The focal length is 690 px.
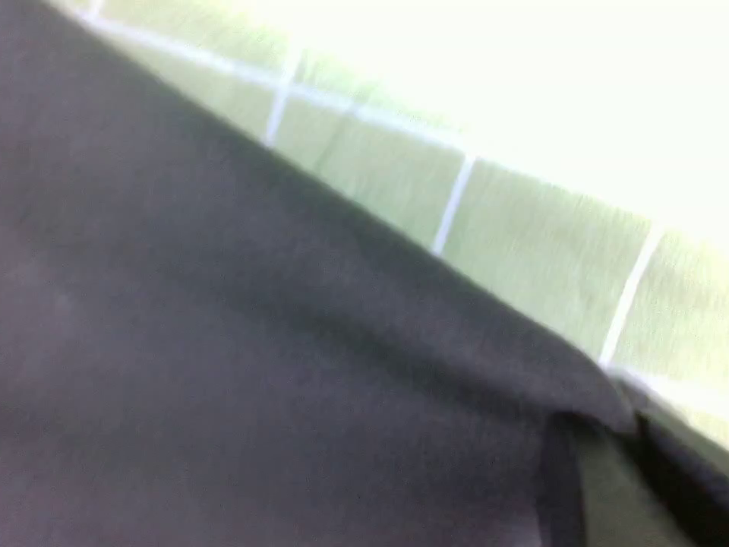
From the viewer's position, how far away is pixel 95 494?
0.158 metres

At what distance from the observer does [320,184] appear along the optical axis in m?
0.155

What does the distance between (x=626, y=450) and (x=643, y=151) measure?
2.92 inches

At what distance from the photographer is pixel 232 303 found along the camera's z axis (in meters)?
0.154

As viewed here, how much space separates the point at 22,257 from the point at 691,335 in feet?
0.496

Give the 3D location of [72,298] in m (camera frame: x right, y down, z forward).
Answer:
(-0.066, 0.006, 0.156)

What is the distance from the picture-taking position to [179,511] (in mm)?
158

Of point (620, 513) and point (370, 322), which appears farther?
point (370, 322)

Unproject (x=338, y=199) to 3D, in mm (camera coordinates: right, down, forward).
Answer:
(-6, -17, 155)

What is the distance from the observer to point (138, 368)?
0.512ft

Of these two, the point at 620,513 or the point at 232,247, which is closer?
the point at 620,513

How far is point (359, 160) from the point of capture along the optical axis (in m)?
0.152

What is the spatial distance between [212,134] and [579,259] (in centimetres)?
8.6

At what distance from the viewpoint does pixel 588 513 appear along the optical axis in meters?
0.083

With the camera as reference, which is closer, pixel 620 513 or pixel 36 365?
pixel 620 513

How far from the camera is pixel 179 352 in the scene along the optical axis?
15.6 cm

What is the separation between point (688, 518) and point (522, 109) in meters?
0.091

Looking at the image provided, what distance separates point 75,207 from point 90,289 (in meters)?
0.019

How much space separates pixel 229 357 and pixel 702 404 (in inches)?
4.27

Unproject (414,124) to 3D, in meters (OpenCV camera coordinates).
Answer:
(0.011, -0.032, 0.150)

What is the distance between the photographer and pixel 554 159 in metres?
0.151
